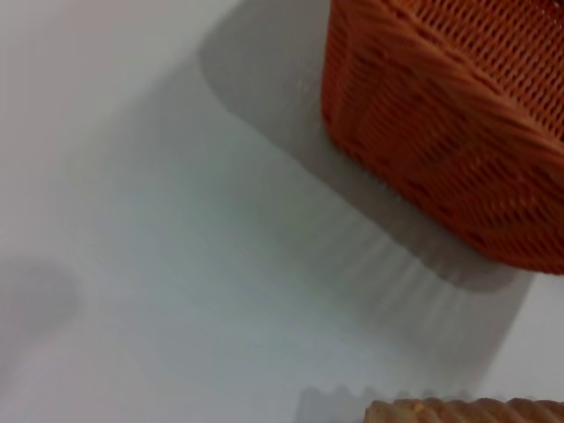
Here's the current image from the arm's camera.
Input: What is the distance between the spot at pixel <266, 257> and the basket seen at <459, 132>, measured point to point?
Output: ~9.8 cm
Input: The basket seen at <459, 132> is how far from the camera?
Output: About 20.9 cm.
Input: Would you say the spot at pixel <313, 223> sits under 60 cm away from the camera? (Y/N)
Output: Y
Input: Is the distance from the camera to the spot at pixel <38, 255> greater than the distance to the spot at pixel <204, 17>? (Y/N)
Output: N
